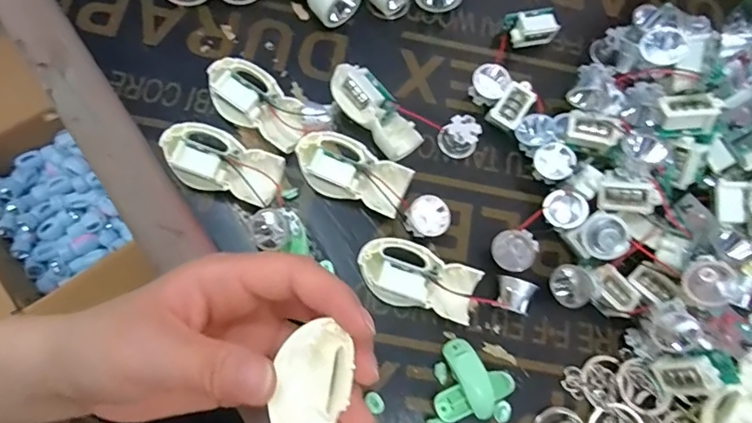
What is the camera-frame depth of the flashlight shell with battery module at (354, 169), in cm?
28.0
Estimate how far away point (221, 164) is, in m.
0.262
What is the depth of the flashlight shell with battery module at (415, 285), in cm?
26.7
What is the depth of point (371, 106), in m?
0.279
